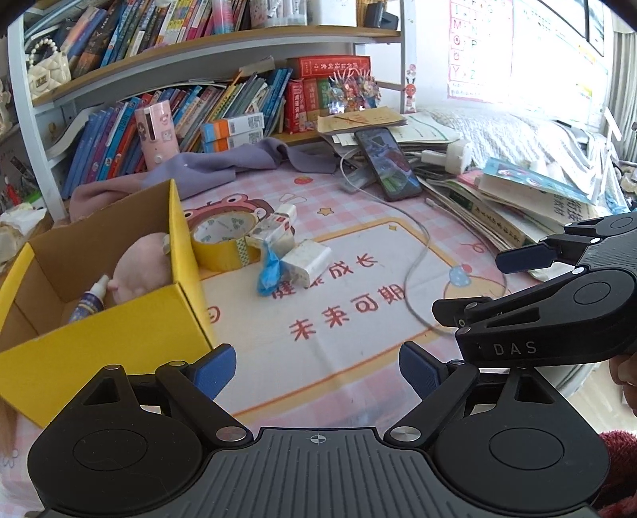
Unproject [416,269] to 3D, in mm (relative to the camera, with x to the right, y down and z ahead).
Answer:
(120, -6, 356)

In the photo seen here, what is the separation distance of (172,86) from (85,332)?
63.9cm

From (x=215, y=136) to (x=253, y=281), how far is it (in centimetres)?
43.3

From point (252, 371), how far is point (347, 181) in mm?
376

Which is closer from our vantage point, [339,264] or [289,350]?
[289,350]

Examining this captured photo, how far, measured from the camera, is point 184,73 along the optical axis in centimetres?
62.1

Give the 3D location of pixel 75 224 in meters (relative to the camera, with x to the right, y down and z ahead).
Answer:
(-0.315, -0.065, 0.281)

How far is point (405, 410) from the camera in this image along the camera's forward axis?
22.7 centimetres

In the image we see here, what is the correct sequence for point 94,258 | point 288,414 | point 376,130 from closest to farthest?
1. point 288,414
2. point 94,258
3. point 376,130

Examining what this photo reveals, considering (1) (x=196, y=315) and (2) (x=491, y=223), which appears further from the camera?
(2) (x=491, y=223)

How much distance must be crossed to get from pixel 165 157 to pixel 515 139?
131.5 cm

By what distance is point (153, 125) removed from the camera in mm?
497

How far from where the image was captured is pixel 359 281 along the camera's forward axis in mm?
345

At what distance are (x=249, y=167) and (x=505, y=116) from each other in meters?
1.196

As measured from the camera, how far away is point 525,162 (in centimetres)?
100.6

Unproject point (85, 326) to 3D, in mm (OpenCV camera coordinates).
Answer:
(-160, 35, 154)

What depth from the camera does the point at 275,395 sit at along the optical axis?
0.240 m

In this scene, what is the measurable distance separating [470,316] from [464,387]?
69 mm

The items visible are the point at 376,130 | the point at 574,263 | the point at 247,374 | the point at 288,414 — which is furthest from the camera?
the point at 376,130

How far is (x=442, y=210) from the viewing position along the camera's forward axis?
1.524 ft

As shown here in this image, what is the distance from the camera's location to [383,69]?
0.837m

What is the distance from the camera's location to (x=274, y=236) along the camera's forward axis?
355mm

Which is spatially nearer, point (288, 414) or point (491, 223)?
point (288, 414)
